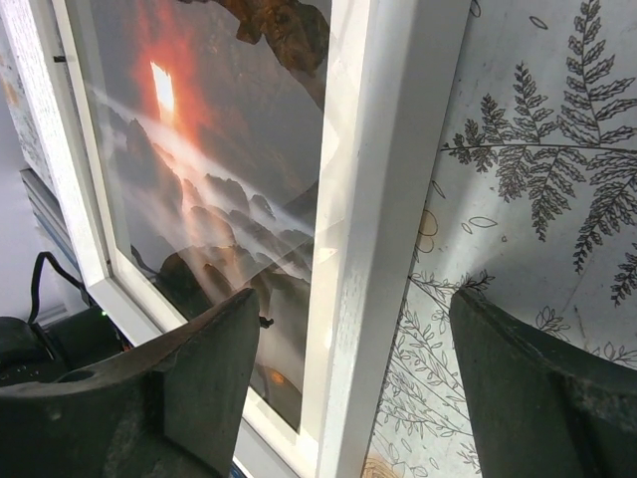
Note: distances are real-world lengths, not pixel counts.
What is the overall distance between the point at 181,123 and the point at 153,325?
0.217 metres

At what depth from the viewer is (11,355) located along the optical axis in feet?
1.425

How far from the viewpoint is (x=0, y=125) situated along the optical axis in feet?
2.047

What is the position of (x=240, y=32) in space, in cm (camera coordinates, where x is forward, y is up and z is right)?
(18.1, 8.5, -3.2)

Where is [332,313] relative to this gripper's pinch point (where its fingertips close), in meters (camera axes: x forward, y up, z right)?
(0.030, -0.011, -0.007)

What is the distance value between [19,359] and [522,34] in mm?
506

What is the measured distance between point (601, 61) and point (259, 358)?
0.237 metres

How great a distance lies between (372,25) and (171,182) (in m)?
0.199

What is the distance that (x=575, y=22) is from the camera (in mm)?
95

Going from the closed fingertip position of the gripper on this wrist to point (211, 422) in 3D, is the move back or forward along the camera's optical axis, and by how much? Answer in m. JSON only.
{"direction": "back", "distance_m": 0.046}

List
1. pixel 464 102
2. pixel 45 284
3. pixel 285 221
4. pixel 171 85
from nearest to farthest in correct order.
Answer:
pixel 464 102 → pixel 285 221 → pixel 171 85 → pixel 45 284

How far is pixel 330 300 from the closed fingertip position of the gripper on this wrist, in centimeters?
3.2

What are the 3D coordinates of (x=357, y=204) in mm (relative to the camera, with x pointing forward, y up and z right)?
(142, 11, 13)

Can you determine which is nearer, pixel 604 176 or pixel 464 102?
pixel 604 176

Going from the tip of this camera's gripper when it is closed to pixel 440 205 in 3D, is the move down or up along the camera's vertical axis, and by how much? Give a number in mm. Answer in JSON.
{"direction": "up", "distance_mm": 31}

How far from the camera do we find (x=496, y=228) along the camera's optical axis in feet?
0.419

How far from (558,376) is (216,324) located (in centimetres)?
7.7

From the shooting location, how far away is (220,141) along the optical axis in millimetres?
222

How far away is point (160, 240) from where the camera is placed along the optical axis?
329 mm

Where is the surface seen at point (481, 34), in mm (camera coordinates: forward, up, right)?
(111, 55, 43)

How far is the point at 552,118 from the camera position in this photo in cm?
10.5

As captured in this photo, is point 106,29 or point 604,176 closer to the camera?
point 604,176

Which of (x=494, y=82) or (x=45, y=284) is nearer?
(x=494, y=82)

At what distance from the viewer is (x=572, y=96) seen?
0.100 metres

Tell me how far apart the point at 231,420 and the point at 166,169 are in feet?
0.650

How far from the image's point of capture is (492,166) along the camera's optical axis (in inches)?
4.81

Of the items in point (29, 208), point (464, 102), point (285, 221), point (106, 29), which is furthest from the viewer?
point (29, 208)
